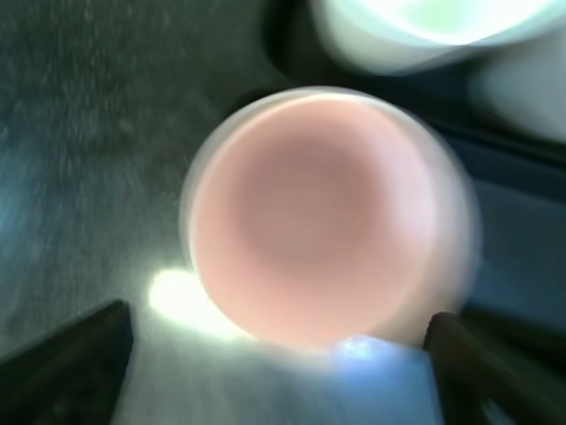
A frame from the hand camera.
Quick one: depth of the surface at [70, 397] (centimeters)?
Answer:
8.3 centimeters
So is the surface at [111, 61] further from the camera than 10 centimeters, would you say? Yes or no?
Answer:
yes
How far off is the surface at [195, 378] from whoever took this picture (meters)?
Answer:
0.208 meters
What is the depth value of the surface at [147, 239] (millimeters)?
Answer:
203 millimeters
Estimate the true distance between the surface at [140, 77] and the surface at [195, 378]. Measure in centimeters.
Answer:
16.5 centimeters
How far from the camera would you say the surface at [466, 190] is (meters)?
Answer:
0.198 meters
